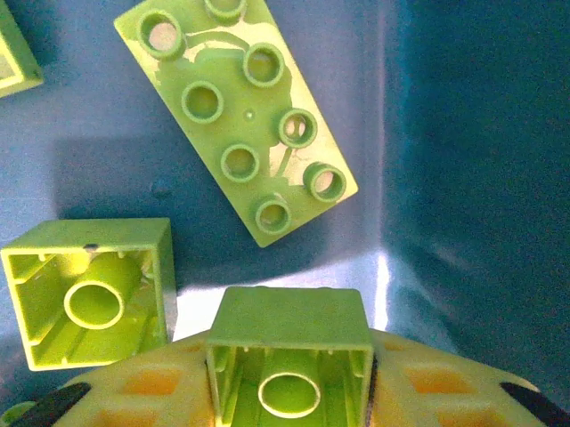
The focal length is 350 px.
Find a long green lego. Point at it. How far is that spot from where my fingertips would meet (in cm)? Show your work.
Where the fingertips would meet: pixel (291, 346), depth ≈ 9.3 cm
Long green lego: pixel (216, 60), depth ≈ 7.9 cm
Forward = object depth - fingertip depth = 7.9 - 9.3 = -1.4 cm
Right of the fingertips ≈ -1.7 cm
Down from the fingertips ≈ -7.0 cm
Total distance = sqrt(forward^2 + right^2 + down^2) = sqrt((-1.4)^2 + (-1.7)^2 + (-7.0)^2) = 7.3 cm
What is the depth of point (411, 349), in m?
0.076
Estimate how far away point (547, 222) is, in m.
0.063
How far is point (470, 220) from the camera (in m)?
0.081
